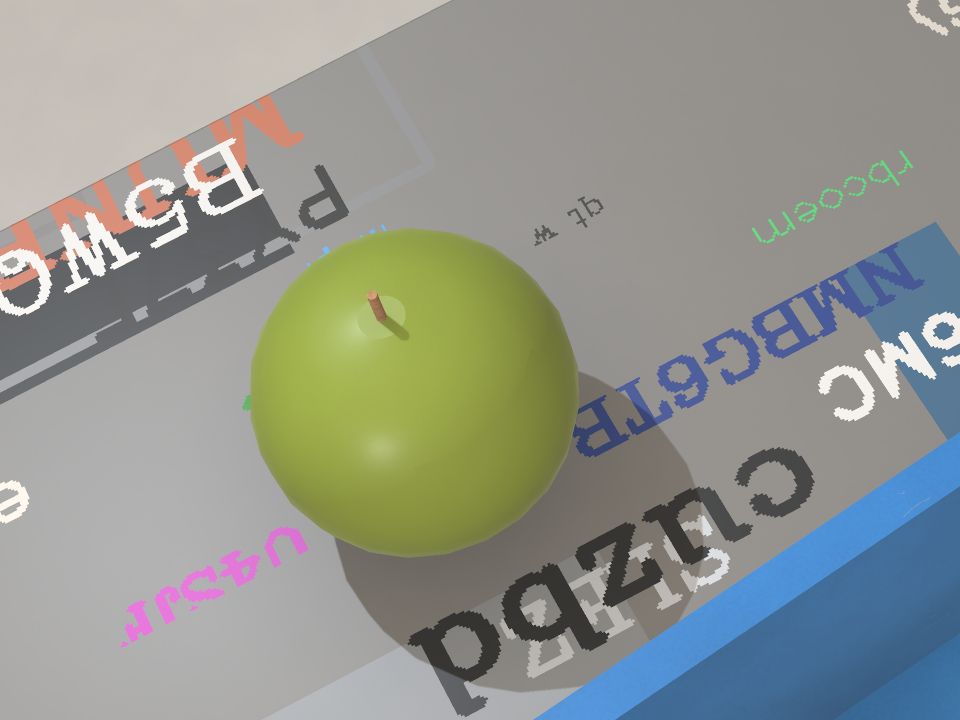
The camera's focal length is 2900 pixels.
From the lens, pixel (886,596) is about 25 in away.
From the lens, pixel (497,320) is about 26 in away.
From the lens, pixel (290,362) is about 27 in away.
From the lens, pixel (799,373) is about 29 in away.
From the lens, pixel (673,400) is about 29 in away.
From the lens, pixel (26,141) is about 69 in away.
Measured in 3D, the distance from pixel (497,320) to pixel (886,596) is 4 in.
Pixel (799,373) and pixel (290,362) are 5 in apart.
